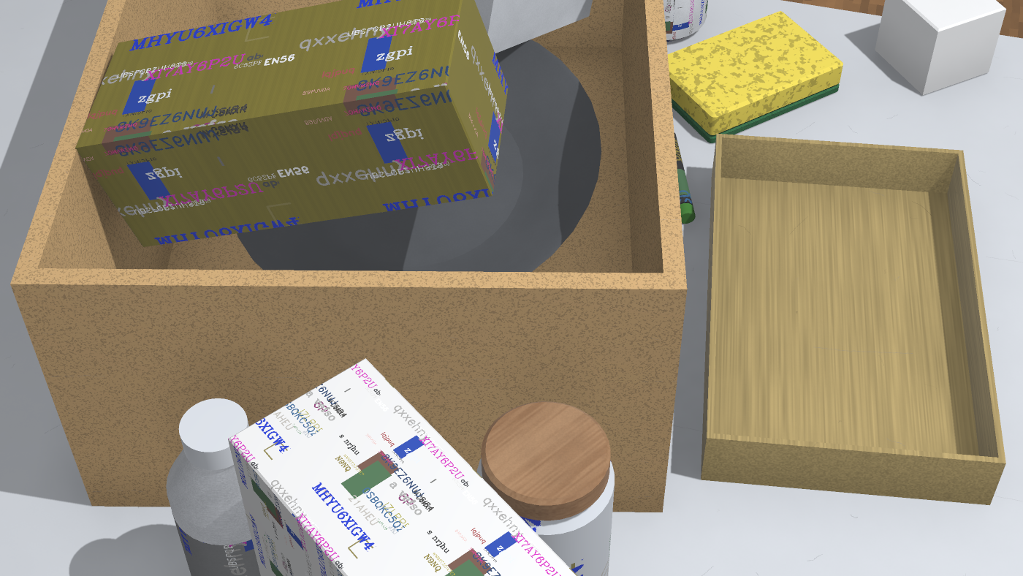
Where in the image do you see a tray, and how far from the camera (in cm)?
(847, 323), 86.9 cm

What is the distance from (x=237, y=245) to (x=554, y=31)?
0.278 metres

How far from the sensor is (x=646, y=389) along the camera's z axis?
2.330 feet

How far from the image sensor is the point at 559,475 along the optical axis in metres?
0.629

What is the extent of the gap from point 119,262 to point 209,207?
0.273 ft

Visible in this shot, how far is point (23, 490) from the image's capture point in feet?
2.613

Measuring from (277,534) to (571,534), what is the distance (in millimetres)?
132

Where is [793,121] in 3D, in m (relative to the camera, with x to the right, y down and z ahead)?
(0.188, -0.111, 0.996)

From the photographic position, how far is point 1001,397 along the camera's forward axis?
0.834 metres

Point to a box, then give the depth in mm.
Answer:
(298, 118), 698 mm

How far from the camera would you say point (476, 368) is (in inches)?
27.60

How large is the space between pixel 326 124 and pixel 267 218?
76mm

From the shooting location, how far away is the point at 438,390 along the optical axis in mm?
714

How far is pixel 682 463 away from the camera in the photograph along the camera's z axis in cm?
80.5

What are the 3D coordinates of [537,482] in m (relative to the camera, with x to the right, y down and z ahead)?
(0.011, 0.081, 0.627)

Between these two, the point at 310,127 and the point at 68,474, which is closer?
the point at 310,127

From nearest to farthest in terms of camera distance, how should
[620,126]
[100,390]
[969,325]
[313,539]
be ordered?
1. [313,539]
2. [100,390]
3. [969,325]
4. [620,126]

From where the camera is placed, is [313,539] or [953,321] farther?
[953,321]

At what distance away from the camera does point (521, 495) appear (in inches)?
24.51
